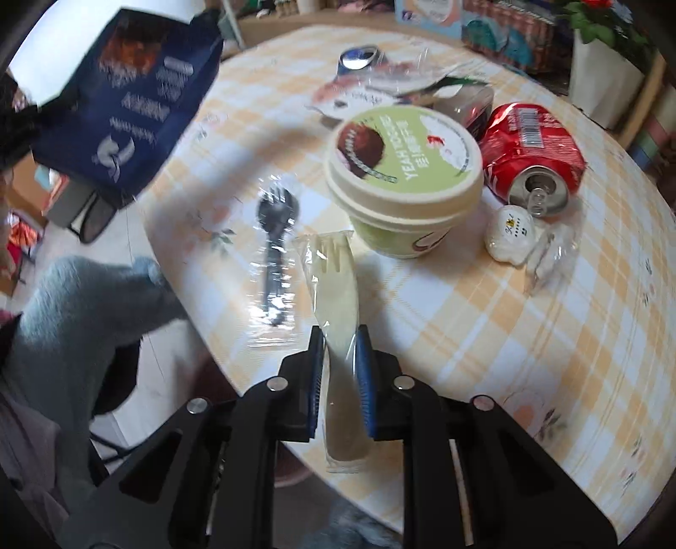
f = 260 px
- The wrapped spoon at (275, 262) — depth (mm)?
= 174
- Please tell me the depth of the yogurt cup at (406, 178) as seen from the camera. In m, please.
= 0.108
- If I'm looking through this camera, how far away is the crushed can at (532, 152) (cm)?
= 13.6
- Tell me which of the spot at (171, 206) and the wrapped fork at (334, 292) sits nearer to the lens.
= wrapped fork at (334, 292)
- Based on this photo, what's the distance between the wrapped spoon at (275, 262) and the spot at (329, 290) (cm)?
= 5.4
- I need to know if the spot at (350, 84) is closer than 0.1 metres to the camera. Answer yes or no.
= No.
